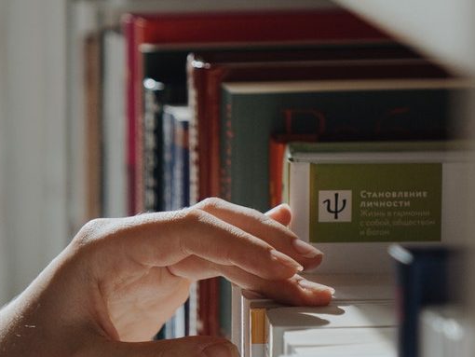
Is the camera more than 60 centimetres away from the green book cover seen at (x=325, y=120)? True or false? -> True
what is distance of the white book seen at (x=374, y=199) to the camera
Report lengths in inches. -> About 39.4 inches.
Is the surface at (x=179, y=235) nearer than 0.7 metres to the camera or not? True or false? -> False
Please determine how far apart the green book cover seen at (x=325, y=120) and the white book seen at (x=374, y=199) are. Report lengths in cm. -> 7.5 centimetres
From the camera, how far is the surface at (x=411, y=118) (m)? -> The depth is 1.057 metres.
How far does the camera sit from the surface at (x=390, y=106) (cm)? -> I'd say 105.1 centimetres.
